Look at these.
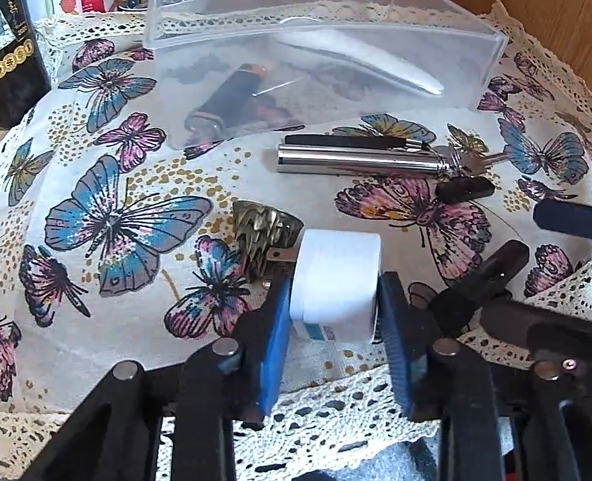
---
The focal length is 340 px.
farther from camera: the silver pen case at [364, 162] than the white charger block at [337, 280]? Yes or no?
Yes.
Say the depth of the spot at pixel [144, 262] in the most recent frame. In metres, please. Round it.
0.15 m.
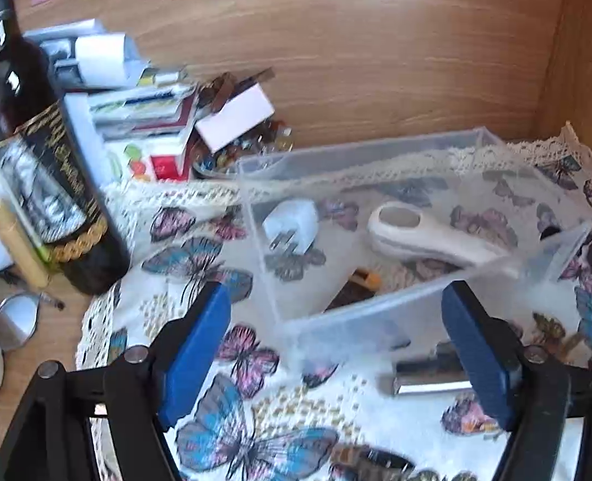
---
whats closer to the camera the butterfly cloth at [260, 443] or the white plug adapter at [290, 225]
The butterfly cloth.
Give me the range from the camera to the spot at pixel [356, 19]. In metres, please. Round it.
0.31 m.
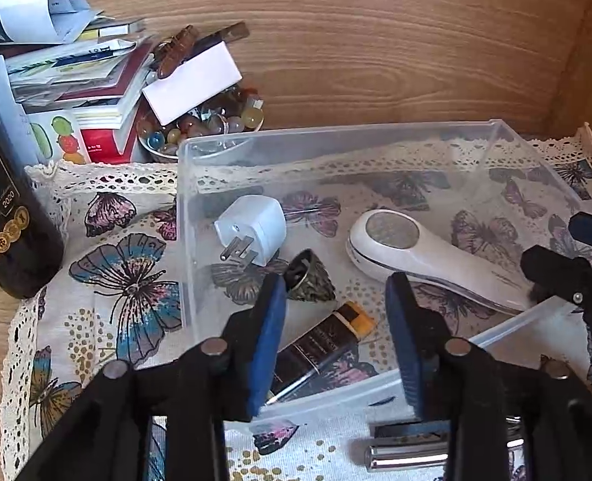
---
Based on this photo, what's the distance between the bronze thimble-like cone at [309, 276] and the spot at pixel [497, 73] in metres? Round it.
0.35 m.
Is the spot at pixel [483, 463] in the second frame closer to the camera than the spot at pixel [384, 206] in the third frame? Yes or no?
Yes.
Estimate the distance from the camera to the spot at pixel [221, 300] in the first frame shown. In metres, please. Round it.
0.15 m.
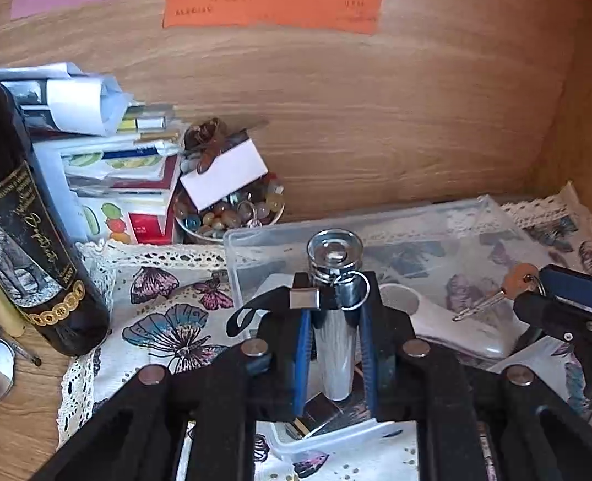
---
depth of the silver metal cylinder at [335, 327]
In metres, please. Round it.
0.11 m.
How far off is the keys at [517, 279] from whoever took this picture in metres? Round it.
0.16 m.
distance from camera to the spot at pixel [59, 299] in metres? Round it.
0.20 m.
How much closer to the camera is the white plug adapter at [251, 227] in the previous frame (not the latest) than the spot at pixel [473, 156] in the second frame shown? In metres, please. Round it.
0.13 m.
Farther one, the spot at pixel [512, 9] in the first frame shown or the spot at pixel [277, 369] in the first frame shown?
The spot at pixel [512, 9] in the first frame shown.
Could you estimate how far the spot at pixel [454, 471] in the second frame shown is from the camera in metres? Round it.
0.16 m.
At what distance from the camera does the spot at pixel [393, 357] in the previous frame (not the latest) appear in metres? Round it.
0.19 m.
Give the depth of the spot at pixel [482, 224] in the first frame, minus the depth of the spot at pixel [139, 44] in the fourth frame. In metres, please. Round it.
-0.08 m.
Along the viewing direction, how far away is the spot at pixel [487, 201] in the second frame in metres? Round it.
0.33 m.
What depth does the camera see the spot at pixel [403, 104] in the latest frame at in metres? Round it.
0.34 m.
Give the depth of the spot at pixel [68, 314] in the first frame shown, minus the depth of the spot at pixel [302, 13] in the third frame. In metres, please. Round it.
-0.13 m.
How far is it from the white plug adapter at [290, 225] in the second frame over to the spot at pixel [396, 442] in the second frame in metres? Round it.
0.18 m.
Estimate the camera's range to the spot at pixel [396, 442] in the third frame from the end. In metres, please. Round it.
0.18 m.
